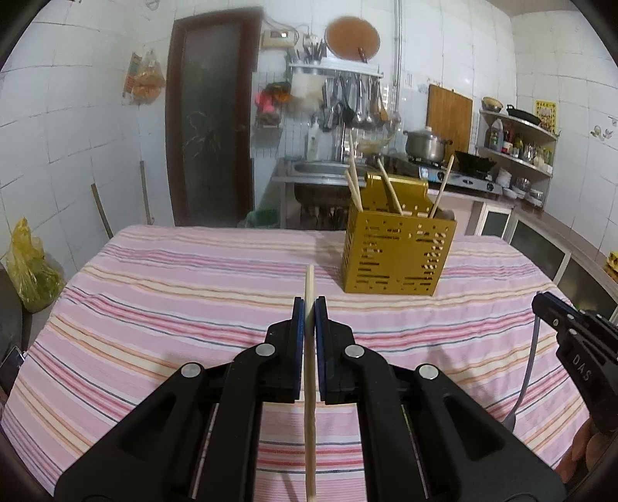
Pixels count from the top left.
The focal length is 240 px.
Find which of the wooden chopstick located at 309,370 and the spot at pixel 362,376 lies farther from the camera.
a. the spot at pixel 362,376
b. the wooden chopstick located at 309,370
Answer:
b
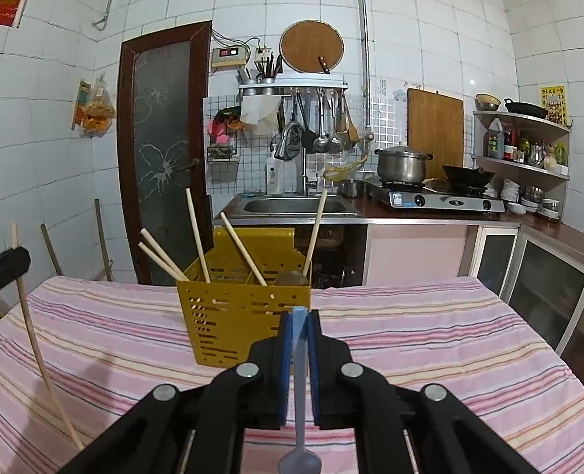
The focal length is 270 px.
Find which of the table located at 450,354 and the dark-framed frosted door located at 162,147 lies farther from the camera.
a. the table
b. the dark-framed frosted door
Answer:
b
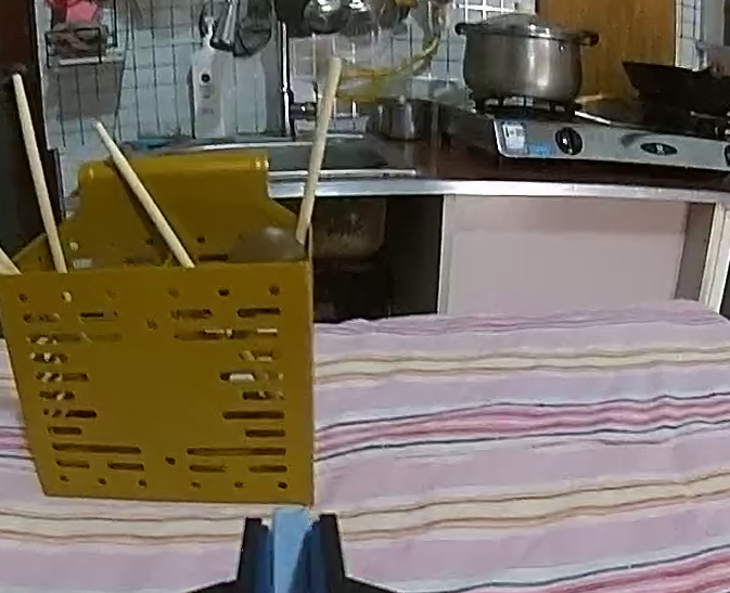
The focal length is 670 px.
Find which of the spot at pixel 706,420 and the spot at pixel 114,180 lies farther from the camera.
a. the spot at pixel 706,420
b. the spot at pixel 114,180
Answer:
a
